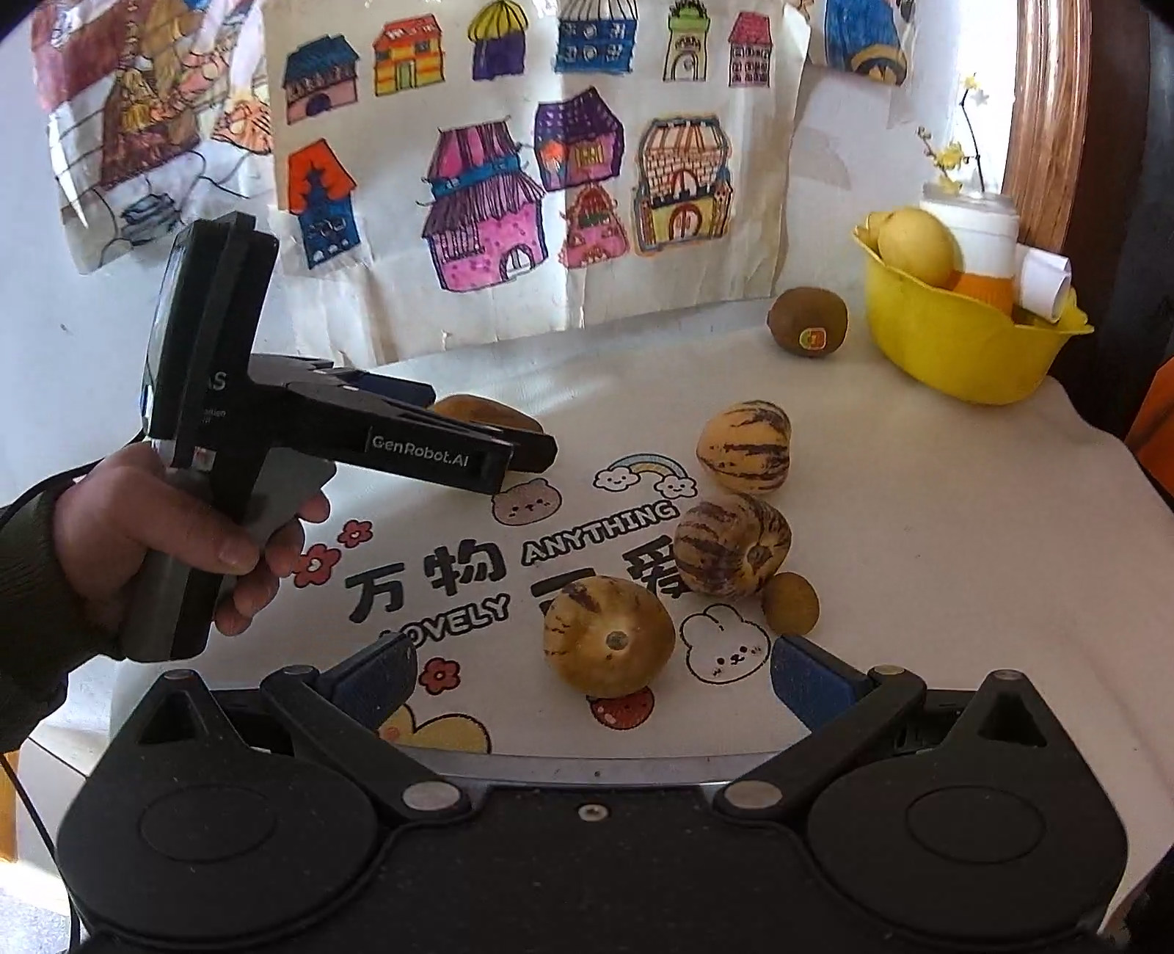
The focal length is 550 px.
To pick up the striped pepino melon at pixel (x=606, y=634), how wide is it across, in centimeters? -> 5.1 cm
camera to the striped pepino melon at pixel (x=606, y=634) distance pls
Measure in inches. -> 7.9 in
